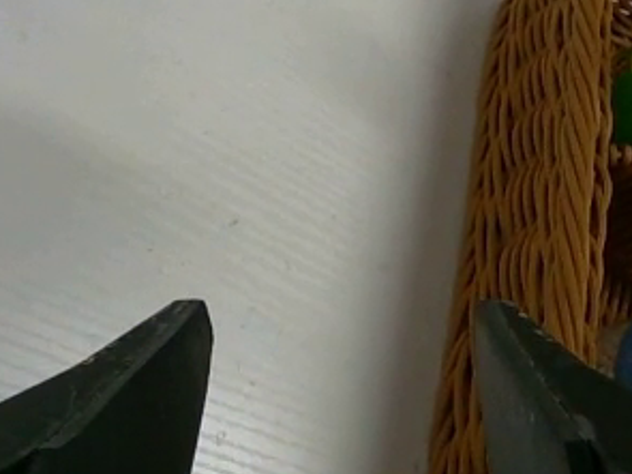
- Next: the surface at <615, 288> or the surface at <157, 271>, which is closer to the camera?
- the surface at <157, 271>
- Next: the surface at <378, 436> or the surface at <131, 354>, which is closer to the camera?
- the surface at <131, 354>
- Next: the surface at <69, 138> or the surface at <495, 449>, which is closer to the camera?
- the surface at <495, 449>
